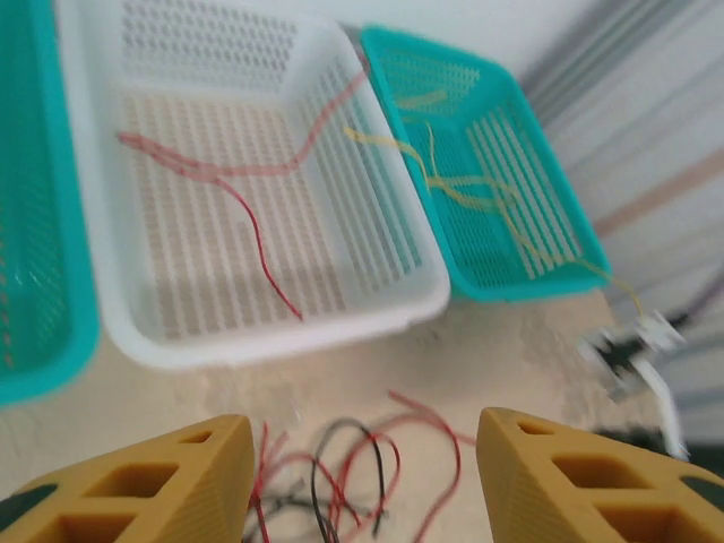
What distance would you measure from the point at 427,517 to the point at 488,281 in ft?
0.948

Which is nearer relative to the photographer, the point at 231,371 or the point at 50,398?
the point at 50,398

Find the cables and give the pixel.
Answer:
(344,465)

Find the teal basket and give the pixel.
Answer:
[520,284]

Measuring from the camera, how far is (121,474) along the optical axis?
0.231 ft

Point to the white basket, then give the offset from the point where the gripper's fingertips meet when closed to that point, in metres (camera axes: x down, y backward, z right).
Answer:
[284,341], offset (0.012, -0.191, -0.048)

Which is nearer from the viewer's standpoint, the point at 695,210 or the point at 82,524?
the point at 82,524

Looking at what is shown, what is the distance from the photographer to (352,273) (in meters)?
0.450

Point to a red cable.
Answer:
(257, 231)

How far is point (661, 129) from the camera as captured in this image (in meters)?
0.662

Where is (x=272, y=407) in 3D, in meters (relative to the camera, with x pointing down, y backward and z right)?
(0.116, -0.368, -0.071)

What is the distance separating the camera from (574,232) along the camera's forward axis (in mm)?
550

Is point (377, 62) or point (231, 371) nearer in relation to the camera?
point (231, 371)

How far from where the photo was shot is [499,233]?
0.614 m

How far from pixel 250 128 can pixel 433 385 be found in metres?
0.338

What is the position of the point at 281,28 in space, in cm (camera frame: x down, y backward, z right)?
(-25.1, -45.8, -8.0)

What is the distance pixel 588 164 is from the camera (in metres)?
0.756

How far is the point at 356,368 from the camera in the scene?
1.387 ft

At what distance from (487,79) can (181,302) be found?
20.29 inches

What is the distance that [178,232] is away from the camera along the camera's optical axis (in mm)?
389

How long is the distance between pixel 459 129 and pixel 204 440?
67.0 cm

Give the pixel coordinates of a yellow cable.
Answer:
(437, 182)
